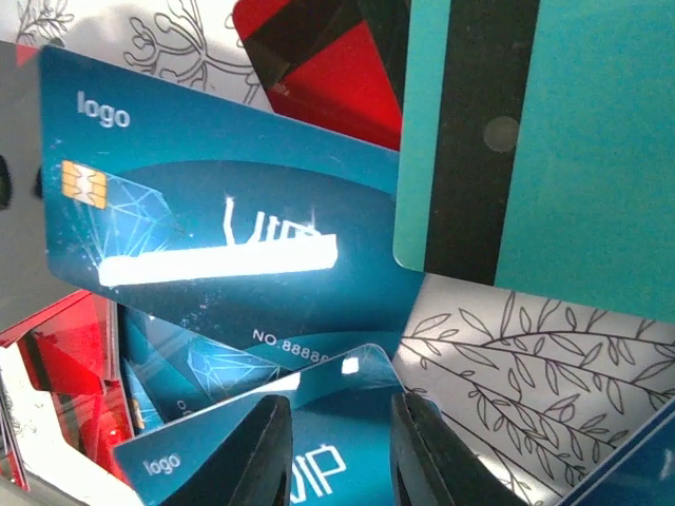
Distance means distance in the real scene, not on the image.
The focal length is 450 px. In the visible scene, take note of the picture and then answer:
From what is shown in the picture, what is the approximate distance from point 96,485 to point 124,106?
0.163 metres

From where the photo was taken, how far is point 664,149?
0.060 meters

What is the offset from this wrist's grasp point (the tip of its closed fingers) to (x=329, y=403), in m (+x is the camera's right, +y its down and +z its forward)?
(-0.004, -0.001, 0.005)

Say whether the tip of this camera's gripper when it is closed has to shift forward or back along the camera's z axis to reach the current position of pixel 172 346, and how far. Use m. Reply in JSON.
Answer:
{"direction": "forward", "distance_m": 0.027}

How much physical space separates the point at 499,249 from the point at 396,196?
0.066 ft

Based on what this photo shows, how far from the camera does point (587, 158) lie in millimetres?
65

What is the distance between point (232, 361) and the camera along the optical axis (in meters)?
0.113

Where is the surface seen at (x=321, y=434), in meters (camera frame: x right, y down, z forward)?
(-0.004, 0.041, 0.103)

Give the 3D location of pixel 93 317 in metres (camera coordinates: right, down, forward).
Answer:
(-0.069, 0.018, 0.127)

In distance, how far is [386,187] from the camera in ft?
0.268

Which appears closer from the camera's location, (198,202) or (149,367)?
(198,202)

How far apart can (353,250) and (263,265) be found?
0.065ft

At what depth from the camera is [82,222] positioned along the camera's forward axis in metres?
0.103

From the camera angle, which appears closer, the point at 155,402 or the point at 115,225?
the point at 115,225

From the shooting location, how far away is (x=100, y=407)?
0.487ft

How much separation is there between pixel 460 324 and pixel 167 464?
0.089 metres

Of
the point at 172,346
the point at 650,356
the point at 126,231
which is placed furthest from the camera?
the point at 172,346

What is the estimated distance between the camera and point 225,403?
11.5 cm

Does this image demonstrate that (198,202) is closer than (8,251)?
Yes

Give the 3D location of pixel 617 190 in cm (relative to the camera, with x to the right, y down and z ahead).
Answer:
(4.0, -0.9, 6.4)

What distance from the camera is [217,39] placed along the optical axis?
0.307 feet

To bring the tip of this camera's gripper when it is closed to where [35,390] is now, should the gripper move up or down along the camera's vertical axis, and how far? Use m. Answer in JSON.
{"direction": "down", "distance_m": 0.021}

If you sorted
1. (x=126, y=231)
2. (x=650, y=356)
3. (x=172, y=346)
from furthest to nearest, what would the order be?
(x=172, y=346) → (x=126, y=231) → (x=650, y=356)

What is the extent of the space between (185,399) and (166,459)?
0.016m

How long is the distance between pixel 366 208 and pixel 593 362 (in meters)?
0.048

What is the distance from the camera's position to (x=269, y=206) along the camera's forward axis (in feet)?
0.293

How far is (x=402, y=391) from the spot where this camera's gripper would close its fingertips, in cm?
1.3
